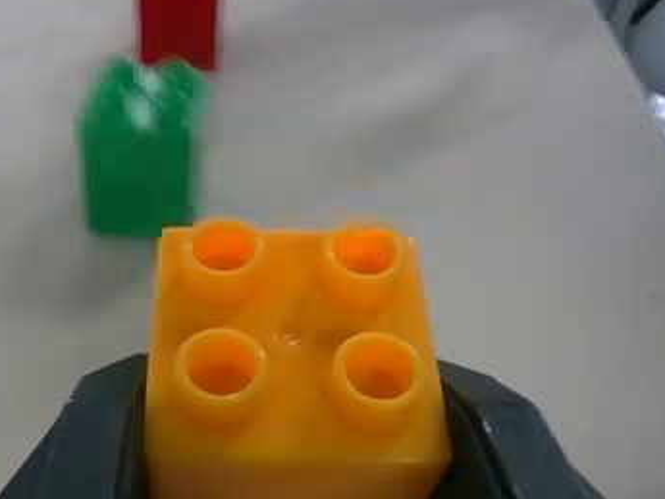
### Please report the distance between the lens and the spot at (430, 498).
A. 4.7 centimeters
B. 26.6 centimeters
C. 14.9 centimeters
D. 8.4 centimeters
D. 8.4 centimeters

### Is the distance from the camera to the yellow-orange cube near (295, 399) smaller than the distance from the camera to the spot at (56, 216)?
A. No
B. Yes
B. Yes

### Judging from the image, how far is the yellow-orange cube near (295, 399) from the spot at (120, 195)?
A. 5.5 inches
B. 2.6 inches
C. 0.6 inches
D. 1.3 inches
A. 5.5 inches

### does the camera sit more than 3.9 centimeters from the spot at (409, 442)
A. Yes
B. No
A. Yes

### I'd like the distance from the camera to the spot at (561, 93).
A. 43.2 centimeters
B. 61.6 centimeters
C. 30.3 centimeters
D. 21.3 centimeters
C. 30.3 centimeters

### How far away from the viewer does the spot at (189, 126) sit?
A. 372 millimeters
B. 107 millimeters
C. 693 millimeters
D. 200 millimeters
D. 200 millimeters

